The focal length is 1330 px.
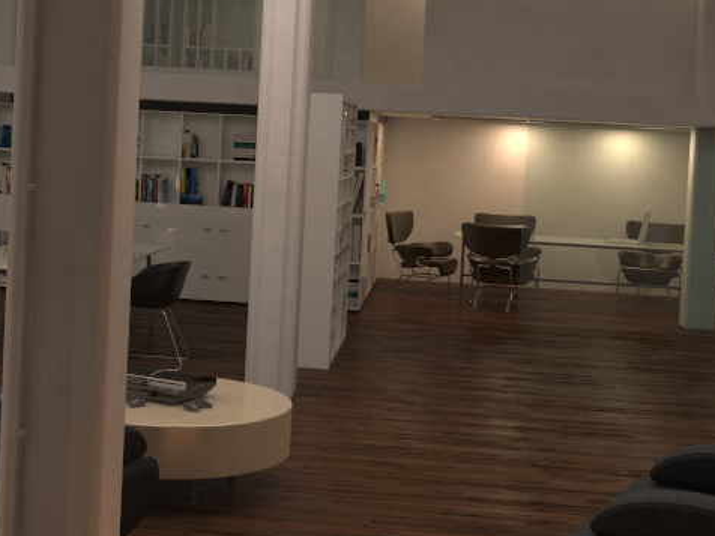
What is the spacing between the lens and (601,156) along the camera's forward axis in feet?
55.6

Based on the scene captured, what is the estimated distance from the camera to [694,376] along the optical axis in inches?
552

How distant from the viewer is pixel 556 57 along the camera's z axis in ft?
58.7

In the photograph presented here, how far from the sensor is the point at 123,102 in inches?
202

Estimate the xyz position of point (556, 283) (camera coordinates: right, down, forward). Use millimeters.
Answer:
(2531, 183, 17141)

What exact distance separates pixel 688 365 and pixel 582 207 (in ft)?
10.0

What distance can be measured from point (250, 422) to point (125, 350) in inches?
106

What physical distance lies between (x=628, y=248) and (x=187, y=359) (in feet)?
21.2

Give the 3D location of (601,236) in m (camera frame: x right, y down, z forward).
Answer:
(3.09, -0.41, 17.05)

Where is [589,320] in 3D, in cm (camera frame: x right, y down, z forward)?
(295, 66, 1716)

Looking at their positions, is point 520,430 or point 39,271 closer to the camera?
point 39,271

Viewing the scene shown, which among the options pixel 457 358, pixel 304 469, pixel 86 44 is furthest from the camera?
pixel 457 358

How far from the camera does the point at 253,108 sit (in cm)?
1762

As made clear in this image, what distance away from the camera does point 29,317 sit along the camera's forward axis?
16.8 feet

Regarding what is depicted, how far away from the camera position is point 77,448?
514 centimetres

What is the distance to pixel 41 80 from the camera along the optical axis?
501 centimetres

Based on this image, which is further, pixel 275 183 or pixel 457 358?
pixel 457 358

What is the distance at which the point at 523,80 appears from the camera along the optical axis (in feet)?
58.9

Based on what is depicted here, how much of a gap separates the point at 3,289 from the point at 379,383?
7237 mm

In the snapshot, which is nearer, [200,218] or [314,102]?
[314,102]

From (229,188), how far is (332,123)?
4678mm

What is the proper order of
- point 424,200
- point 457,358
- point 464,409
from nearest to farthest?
point 464,409
point 457,358
point 424,200

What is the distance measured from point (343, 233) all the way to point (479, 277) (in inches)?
179
